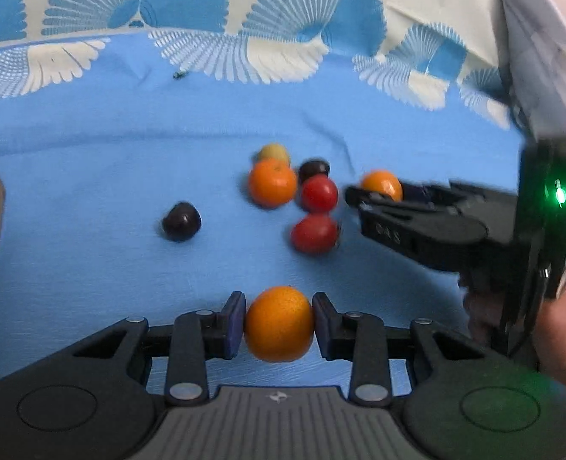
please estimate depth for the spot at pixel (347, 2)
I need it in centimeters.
42.1
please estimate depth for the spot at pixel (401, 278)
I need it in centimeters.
24.4
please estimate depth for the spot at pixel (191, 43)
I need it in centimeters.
34.4
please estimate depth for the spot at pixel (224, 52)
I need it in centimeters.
36.4
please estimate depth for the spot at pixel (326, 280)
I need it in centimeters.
22.5
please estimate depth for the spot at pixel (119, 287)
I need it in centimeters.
17.7
